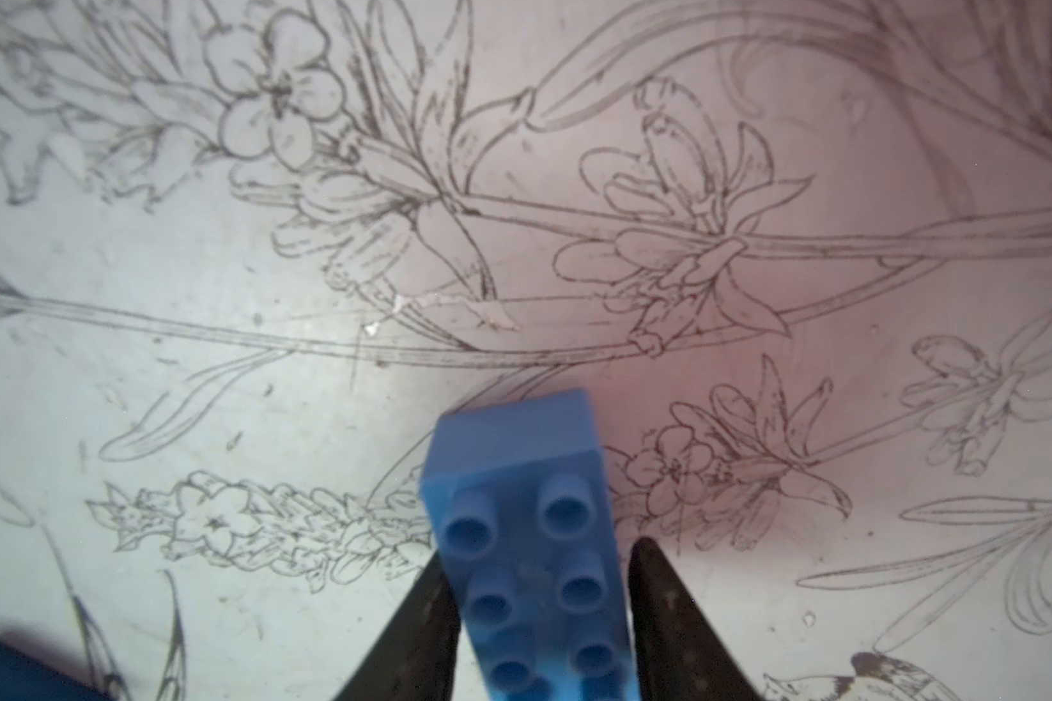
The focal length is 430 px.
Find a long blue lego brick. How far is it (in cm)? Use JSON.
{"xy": [513, 476], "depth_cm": 7.3}
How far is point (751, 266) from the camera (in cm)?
8.3
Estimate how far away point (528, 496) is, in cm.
7.4
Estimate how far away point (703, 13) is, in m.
0.069
